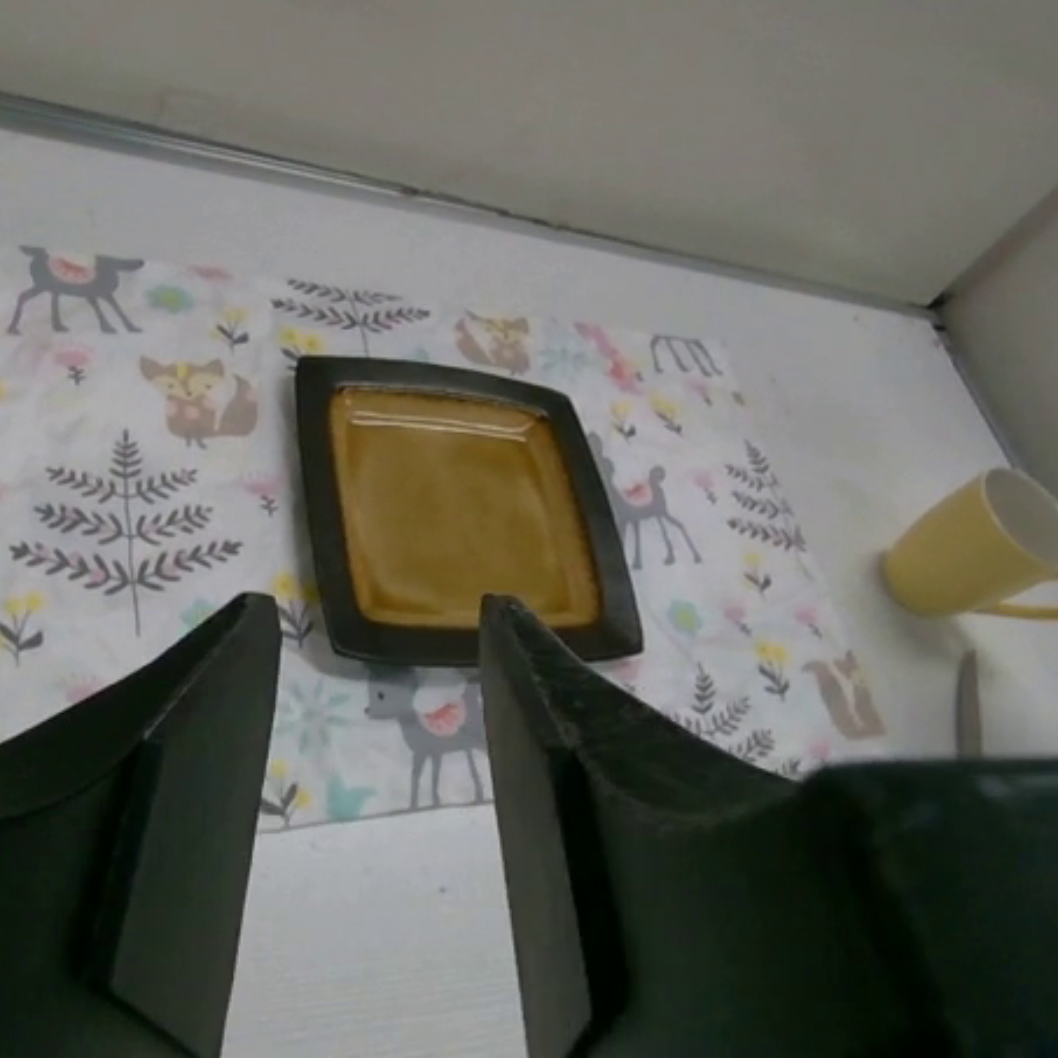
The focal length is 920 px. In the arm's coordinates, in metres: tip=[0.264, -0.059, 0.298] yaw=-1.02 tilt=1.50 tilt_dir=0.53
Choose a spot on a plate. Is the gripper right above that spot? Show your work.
Plate: pixel (451, 479)
Spot straight below the gripper: (143, 926)
Offset right in the picture ~ 0.143 m
Offset up in the picture ~ 0.260 m
Picture right, in the arm's axes = (cos(yaw), sin(yaw)) = (cos(-1.02), sin(-1.02)) = (0.523, -0.852)
Picture up, in the arm's axes = (-sin(yaw), cos(yaw)) = (0.852, 0.523)
Move = offset right * picture right + offset up * picture up = 0.143 * (0.523, -0.852) + 0.260 * (0.852, 0.523) = (0.296, 0.014) m
Goal = tip + move = (0.264, -0.059) + (0.296, 0.014) = (0.560, -0.045) m
Length of the move = sqrt(0.296**2 + 0.014**2) = 0.296 m
Lined up (within 0.02 m)? 0.296 >= 0.02, so no
